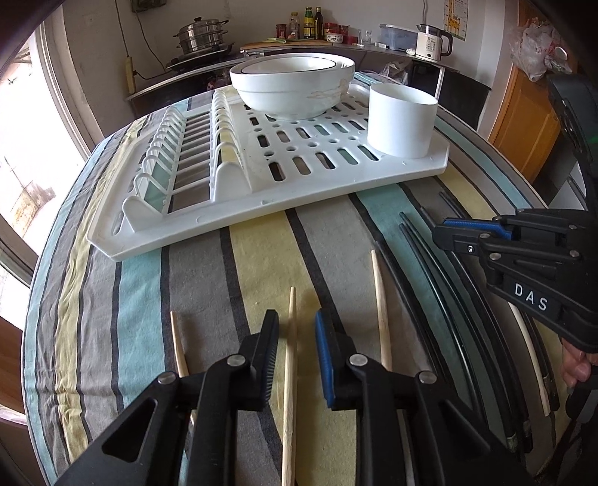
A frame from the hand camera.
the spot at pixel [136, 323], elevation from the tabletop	0.0 cm
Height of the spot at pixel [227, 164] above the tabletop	3.9 cm
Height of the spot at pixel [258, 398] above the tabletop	4.7 cm
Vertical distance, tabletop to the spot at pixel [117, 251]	1.6 cm
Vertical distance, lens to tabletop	12.8 cm
